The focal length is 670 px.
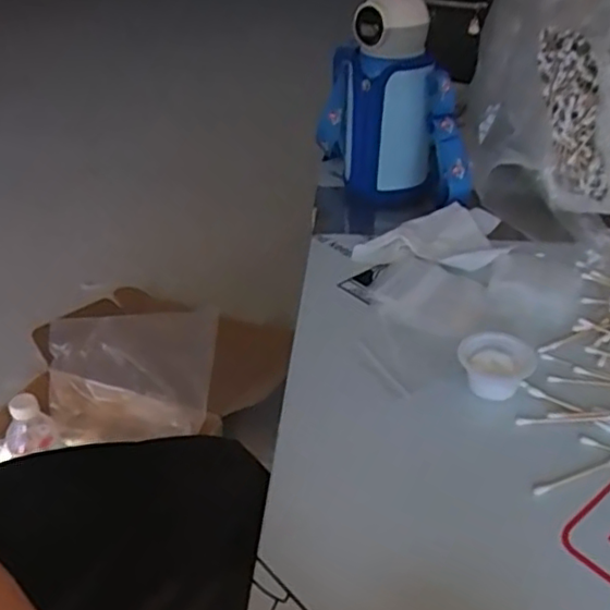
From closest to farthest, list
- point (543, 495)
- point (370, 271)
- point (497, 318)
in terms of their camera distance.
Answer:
point (543, 495), point (497, 318), point (370, 271)

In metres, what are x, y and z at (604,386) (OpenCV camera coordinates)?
(0.219, 0.059, 0.490)

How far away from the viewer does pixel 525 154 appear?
59.9cm

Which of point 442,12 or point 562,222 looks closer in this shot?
point 562,222

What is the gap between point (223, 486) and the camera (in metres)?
0.435

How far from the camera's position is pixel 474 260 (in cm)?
60.9

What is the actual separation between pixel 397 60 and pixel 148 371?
2.024 ft

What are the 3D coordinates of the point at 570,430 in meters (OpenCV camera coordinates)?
(0.180, 0.085, 0.454)

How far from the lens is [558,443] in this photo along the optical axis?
0.445 metres

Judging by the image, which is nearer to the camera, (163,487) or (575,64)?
(163,487)

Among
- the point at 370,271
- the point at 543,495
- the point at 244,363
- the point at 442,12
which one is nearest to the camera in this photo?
the point at 543,495

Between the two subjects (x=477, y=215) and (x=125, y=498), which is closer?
(x=125, y=498)

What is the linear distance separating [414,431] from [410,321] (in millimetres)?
115

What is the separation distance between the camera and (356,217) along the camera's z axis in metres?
0.760

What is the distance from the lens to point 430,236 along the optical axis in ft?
2.114

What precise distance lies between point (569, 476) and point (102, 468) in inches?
11.52

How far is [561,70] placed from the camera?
663mm

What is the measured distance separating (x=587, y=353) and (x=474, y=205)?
0.708 feet

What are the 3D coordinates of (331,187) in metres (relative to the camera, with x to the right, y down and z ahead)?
(0.031, -0.137, 0.788)

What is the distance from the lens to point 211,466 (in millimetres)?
437

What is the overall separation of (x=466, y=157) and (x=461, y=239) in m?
0.099

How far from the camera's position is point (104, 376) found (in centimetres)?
106.3

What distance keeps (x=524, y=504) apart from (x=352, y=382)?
0.497ft
